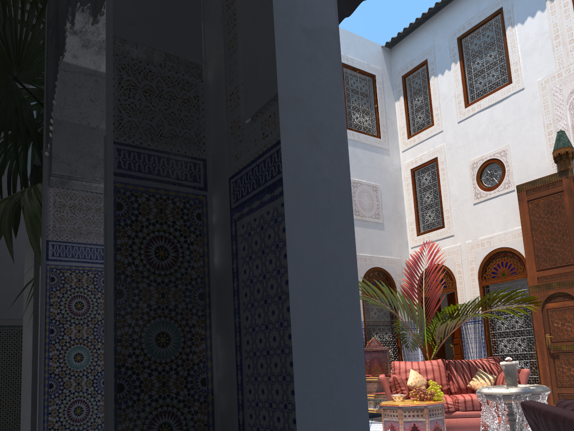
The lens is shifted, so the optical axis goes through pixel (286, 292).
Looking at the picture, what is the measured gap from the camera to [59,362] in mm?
2113

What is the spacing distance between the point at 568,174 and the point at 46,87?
16.0 feet

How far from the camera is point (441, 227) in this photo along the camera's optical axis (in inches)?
253

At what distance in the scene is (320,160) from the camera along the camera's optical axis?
0.86 meters

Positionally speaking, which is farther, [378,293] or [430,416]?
[378,293]

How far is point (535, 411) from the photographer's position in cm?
143

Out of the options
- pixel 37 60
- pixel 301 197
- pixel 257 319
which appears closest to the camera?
pixel 301 197

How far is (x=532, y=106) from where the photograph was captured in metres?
5.45

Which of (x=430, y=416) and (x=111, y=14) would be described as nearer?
(x=111, y=14)

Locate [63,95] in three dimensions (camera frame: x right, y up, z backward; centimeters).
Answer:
(-102, 90, -223)

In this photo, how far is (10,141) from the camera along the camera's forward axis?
3.62 metres

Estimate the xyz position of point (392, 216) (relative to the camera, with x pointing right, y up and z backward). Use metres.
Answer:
(1.45, 1.06, -6.80)

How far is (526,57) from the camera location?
18.2ft

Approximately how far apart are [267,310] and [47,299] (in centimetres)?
142

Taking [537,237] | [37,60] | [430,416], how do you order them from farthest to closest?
[537,237] → [430,416] → [37,60]

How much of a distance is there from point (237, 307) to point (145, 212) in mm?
357

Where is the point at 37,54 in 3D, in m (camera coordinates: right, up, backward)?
(-1.56, 1.49, -3.07)

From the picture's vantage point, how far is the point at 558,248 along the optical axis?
5076 mm

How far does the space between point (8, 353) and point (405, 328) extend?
5.11 m

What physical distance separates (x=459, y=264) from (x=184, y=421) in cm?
551

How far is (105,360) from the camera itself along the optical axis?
1169 mm

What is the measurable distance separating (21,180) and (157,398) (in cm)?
340

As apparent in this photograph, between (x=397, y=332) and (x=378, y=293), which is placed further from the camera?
(x=397, y=332)
